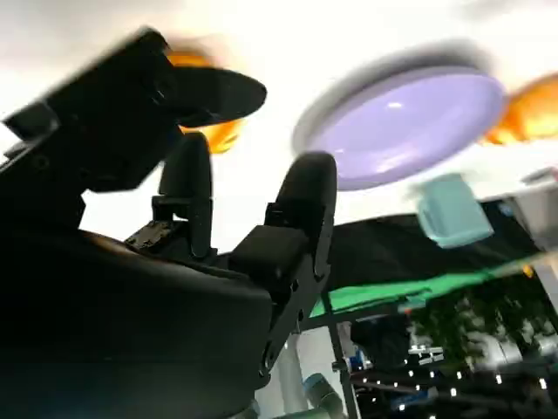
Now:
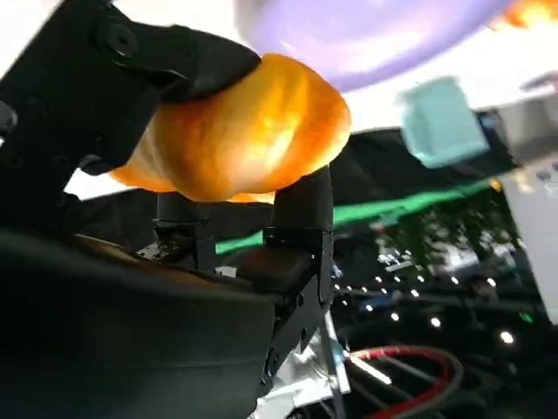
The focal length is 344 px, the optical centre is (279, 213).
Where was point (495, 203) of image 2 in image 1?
[533, 291]
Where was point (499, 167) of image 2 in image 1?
[520, 251]
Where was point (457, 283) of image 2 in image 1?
[500, 382]
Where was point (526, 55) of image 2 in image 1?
[516, 157]
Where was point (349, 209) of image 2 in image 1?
[374, 289]
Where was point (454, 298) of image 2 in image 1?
[499, 400]
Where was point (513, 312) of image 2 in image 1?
out of view
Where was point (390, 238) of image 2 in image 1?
[421, 326]
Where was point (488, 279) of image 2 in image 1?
[539, 380]
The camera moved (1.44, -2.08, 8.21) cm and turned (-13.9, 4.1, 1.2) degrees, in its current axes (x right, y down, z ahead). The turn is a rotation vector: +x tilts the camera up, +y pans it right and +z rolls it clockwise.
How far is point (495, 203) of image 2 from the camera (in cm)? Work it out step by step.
Same point in image 1: (533, 291)
Lens distortion: small
Corrected for the turn = (533, 291) rotated by (13.9, -4.1, -1.2) degrees = (492, 200)
Disparity in x = 492 - 495 = -3 px, too small to triangulate
Depth by eye ~ 390.4 cm
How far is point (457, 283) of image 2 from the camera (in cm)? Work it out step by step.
Same point in image 1: (500, 382)
Lens distortion: small
Corrected for the turn = (500, 382) rotated by (13.9, -4.1, -1.2) degrees = (453, 280)
Disparity in x = 453 - 457 = -4 px, too small to triangulate
Depth by eye ~ 418.9 cm
